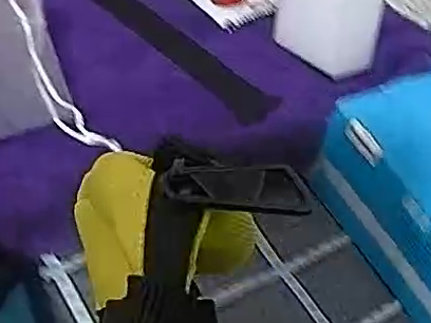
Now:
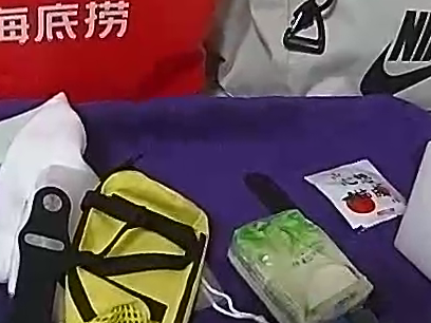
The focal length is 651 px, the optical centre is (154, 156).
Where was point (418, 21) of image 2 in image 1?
out of view
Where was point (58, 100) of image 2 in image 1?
out of view
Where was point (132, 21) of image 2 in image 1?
out of view
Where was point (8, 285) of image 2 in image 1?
out of view
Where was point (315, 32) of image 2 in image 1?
out of view
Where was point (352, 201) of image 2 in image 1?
out of view
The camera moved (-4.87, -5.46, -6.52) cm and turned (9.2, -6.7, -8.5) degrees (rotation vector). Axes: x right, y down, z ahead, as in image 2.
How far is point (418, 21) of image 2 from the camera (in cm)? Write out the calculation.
Same point in image 1: out of view, so can't triangulate
Depth by eye: about 48.1 cm
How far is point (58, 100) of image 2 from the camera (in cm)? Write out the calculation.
Same point in image 1: out of view, so can't triangulate
Depth by eye: about 40.6 cm
